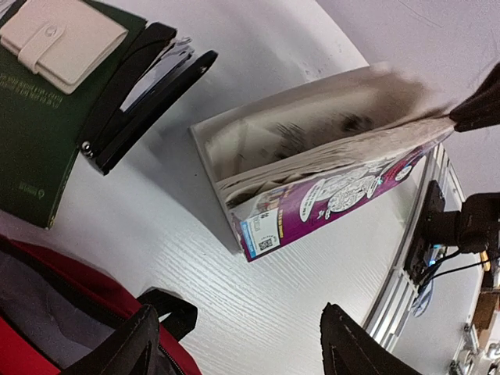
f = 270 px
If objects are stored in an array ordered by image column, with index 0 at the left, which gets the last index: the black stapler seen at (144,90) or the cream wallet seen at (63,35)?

The black stapler.

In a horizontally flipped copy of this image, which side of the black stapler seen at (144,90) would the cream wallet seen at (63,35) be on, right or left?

Right.

